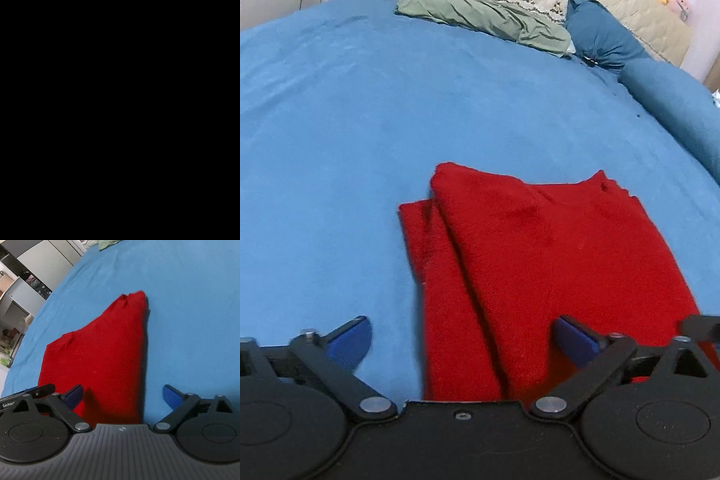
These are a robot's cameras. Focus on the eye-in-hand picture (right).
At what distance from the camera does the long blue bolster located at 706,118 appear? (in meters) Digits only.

0.589

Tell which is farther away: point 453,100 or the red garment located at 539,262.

point 453,100

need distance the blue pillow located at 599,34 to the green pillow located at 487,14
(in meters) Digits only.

0.571

